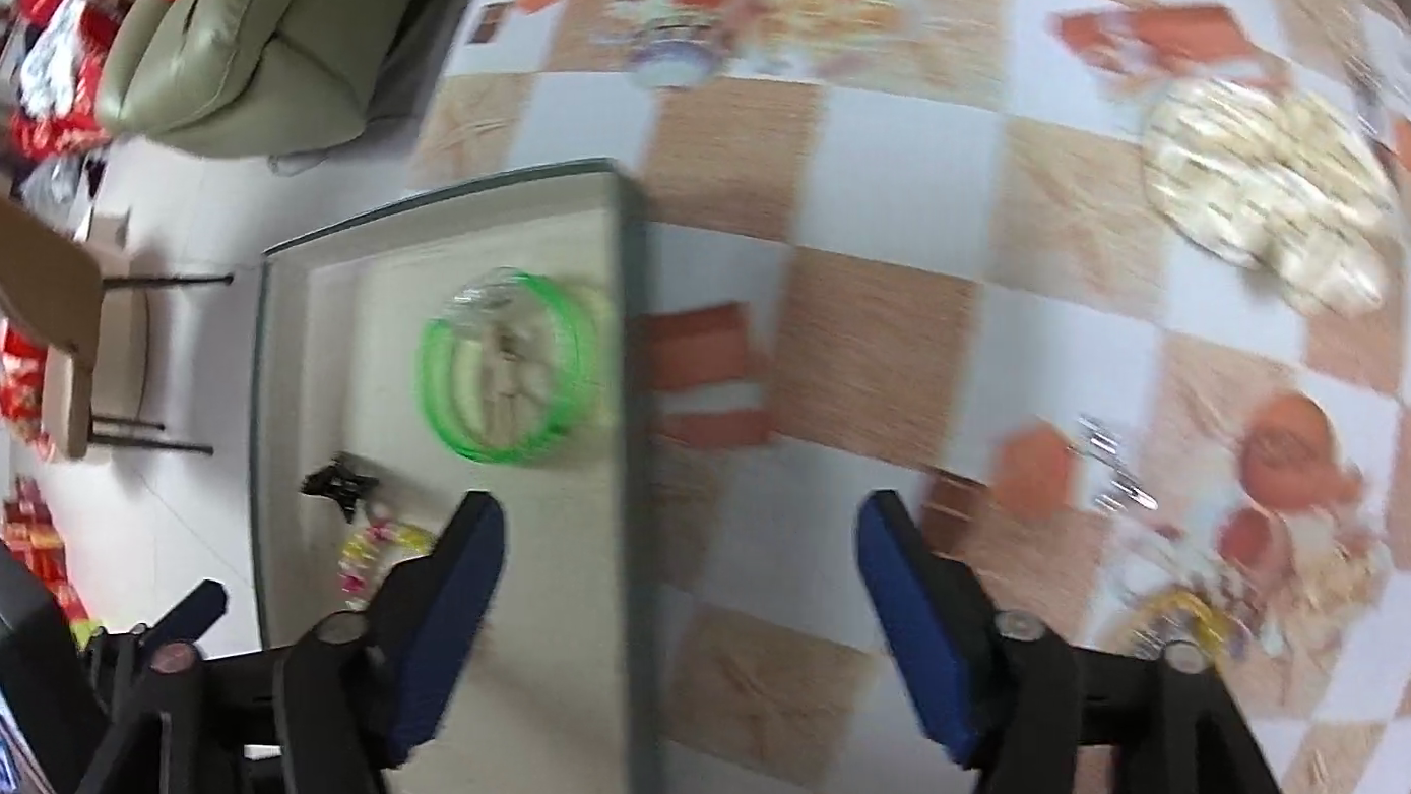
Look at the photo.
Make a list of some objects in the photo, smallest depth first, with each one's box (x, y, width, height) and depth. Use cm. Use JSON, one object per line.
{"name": "silver hair clip", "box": [1073, 416, 86, 96], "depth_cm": 16.2}
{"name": "green bangle", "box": [416, 272, 178, 192], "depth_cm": 22.6}

